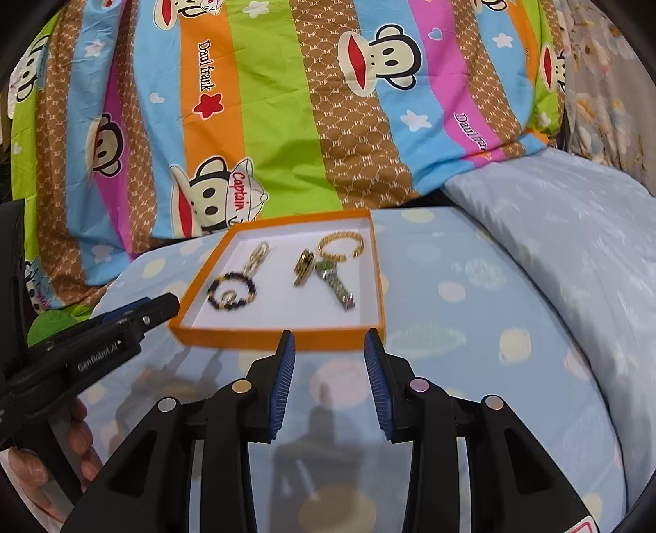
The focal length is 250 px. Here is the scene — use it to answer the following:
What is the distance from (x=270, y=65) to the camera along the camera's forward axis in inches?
15.71

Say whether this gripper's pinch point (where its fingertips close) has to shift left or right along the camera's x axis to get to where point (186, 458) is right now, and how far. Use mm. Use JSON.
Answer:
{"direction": "left", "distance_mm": 44}

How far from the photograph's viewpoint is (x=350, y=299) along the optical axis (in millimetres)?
245

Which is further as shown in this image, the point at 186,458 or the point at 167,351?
the point at 167,351

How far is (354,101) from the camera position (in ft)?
1.44

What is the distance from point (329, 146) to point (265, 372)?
17.77 inches

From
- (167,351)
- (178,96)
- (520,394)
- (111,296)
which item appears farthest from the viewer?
(178,96)

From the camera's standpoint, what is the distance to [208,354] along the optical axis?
0.22 m

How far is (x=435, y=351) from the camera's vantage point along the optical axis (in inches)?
7.63

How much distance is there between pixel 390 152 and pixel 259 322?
0.38 metres

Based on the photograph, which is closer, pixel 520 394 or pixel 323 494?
pixel 323 494

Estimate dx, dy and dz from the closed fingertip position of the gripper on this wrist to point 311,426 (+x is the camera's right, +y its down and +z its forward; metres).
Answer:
(-0.014, 0.073, 0.033)

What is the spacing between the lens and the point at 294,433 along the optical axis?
15.8 centimetres

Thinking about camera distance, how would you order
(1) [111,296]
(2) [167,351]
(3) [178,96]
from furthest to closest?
(3) [178,96]
(1) [111,296]
(2) [167,351]

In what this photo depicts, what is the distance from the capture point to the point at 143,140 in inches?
16.82

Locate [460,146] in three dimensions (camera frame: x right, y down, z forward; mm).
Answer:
(261, -259, 411)

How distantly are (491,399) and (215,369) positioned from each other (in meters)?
0.22

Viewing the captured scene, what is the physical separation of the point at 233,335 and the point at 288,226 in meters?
0.20

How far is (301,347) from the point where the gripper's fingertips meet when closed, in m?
0.09

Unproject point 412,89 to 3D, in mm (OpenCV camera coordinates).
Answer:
(184, -414, 430)

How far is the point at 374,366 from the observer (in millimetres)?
95

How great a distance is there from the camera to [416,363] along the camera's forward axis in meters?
0.19

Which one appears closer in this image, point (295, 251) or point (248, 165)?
point (295, 251)

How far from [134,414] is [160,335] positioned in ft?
0.34

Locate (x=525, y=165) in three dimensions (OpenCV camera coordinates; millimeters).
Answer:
(437, -245, 400)

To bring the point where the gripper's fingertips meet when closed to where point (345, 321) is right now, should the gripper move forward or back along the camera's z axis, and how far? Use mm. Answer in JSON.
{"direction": "forward", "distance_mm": 108}

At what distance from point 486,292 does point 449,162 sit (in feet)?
0.95
